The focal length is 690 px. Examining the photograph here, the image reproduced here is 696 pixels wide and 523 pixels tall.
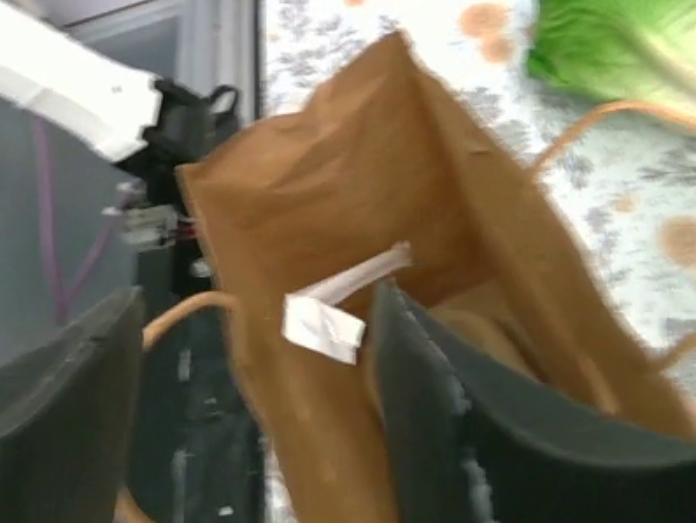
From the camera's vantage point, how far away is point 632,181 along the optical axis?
0.568 meters

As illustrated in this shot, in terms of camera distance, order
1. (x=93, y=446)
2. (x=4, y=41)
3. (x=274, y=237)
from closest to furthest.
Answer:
(x=93, y=446) < (x=274, y=237) < (x=4, y=41)

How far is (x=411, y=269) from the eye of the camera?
1.365ft

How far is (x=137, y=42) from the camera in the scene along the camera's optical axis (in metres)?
0.796

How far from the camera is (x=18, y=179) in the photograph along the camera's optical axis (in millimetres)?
760

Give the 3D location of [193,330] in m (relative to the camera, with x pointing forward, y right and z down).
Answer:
(0.621, -0.141, 0.063)

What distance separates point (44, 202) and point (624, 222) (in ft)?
1.882

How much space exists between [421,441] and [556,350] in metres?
0.206

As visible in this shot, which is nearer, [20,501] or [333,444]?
[20,501]

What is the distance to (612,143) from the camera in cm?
58.5

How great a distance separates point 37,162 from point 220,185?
1.811 ft

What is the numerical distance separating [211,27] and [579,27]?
40.9 cm

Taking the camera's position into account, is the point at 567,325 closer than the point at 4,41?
Yes

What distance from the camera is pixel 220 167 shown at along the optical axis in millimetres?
301

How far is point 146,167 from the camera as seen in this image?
1.811 ft

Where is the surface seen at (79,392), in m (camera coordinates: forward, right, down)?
(0.097, -0.039, 0.019)

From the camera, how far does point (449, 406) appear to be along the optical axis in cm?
9.3
